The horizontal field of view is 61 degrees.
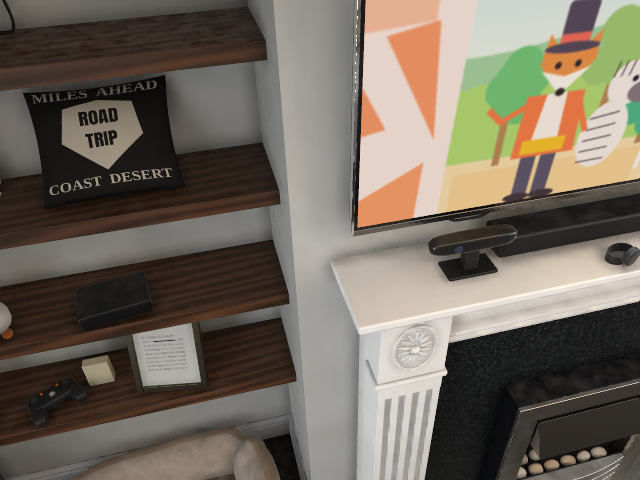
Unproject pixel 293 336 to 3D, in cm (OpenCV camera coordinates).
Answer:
(-7.2, 26.1, 146.7)

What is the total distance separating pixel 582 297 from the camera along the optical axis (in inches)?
50.86

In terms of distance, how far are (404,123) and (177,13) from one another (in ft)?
1.869

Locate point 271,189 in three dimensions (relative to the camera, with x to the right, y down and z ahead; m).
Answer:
(-0.107, -0.111, 1.198)

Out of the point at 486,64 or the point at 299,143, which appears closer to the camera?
the point at 486,64

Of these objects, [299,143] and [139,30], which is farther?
[139,30]

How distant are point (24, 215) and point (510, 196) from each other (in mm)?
1014

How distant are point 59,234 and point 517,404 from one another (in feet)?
3.950

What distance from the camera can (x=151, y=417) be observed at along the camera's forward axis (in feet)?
6.255

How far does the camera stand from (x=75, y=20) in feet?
3.647

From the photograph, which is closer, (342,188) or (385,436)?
(342,188)

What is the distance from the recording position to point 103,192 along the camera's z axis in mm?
1170

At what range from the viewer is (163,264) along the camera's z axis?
1493 mm

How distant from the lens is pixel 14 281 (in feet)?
4.738

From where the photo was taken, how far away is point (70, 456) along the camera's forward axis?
6.320ft

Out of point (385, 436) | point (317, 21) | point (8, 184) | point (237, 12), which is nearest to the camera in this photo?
point (317, 21)

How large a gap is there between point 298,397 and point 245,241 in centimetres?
50.6

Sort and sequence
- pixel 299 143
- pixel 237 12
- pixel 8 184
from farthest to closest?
pixel 8 184, pixel 237 12, pixel 299 143

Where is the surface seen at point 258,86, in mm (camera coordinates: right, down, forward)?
(-141, -353, 1250)

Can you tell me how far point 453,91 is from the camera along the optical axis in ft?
3.007

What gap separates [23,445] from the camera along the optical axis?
6.015ft

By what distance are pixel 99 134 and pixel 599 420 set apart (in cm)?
149.2

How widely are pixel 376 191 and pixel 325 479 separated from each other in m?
1.125
